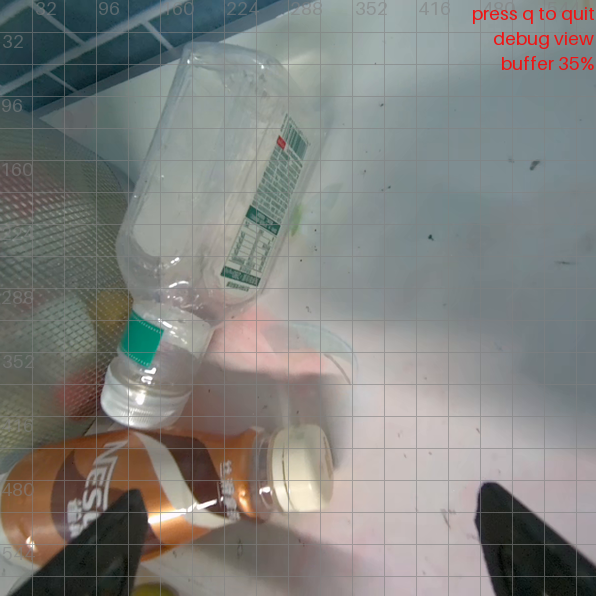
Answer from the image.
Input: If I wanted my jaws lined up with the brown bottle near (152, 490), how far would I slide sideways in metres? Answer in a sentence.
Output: To line the gripper up with the brown bottle near (152, 490), it needs to move 0.064 m left.
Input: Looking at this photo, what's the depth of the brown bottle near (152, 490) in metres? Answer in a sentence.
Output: The z-distance from the camera to the brown bottle near (152, 490) is 0.142 m.
